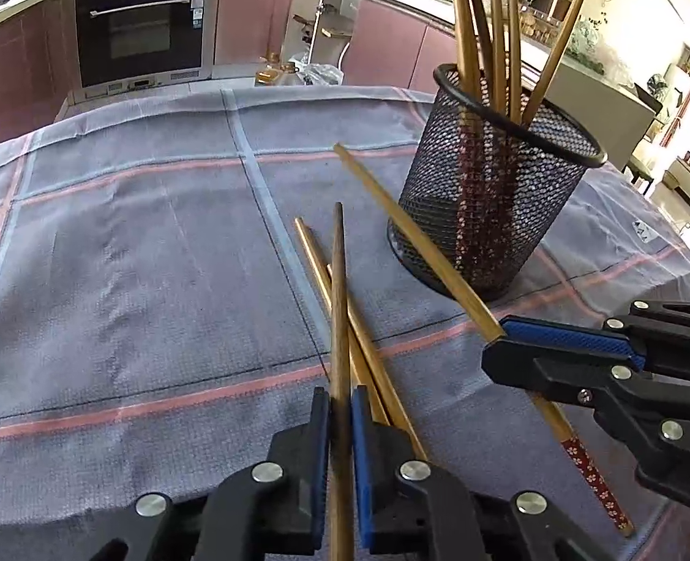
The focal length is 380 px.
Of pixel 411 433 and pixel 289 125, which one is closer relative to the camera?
pixel 411 433

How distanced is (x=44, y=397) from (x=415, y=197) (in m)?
0.192

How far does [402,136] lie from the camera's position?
0.288 metres

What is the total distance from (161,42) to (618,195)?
2284 millimetres

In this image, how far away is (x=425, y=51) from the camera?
33.92 inches

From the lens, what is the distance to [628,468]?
0.450 ft

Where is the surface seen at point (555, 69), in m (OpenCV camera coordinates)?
(0.117, -0.119, 0.162)

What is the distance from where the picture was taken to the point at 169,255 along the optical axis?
0.558ft

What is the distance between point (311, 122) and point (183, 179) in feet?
0.379

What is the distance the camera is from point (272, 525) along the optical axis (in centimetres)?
6.3

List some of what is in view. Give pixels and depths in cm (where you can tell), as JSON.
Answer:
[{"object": "bamboo chopstick", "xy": [339, 298], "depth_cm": 15.5}, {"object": "grey checked cloth", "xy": [89, 273], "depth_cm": 15.2}, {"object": "oven", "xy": [138, 29], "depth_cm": 152.7}, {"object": "black mesh holder", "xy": [488, 211]}]

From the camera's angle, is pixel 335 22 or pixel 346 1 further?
pixel 335 22

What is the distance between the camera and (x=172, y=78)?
1.871m

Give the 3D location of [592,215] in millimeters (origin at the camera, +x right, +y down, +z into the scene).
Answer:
(226, -63, 289)

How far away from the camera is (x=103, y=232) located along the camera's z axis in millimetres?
169

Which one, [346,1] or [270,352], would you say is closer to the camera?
[270,352]

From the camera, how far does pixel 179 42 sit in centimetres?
171.8
